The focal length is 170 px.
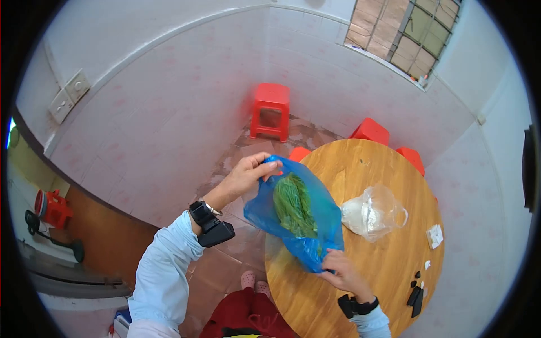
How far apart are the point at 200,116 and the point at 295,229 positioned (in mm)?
899

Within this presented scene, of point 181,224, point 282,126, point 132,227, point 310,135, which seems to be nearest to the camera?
point 181,224

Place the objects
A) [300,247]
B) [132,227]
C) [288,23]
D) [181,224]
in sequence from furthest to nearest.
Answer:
[288,23] > [132,227] > [300,247] > [181,224]

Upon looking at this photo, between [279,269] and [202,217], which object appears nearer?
[202,217]

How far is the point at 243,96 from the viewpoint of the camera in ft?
4.705

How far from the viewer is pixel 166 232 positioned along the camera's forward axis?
255mm

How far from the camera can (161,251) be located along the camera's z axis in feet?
0.766

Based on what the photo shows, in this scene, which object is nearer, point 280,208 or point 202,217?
point 202,217

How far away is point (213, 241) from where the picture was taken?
0.288 meters

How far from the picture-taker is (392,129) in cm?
139.3

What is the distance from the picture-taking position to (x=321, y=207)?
440mm

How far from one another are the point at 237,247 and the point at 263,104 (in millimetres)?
1161

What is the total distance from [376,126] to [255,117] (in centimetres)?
115.5

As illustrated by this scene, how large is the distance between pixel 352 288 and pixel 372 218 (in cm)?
43.9

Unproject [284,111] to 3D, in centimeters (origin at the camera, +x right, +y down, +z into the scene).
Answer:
(10.2, -48.8, 141.7)

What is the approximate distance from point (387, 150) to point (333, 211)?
741mm

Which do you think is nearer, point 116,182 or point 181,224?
point 181,224

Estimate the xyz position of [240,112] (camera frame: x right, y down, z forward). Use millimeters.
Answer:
(-304, -537, 1554)

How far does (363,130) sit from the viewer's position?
129.7cm

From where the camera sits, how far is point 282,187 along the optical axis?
63.3cm

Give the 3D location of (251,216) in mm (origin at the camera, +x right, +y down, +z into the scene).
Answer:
(-57, 127, 459)

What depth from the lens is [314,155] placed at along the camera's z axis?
83.6 centimetres

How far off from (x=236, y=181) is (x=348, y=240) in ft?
1.860
